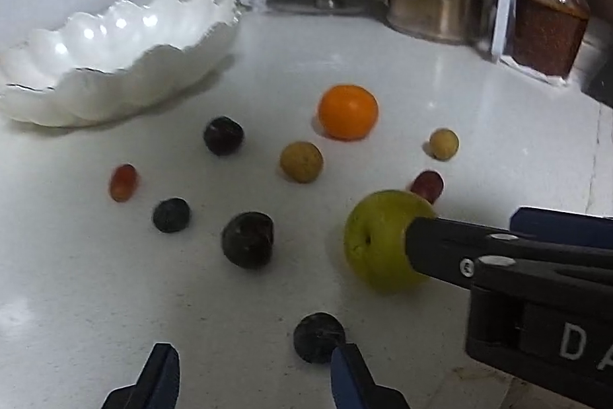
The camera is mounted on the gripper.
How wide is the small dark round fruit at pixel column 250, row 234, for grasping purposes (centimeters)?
2.6 centimeters.
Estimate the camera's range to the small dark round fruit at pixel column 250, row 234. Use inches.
7.8 inches.
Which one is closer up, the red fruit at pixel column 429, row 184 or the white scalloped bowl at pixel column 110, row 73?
The red fruit.
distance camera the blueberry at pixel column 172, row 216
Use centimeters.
22.7 centimeters.
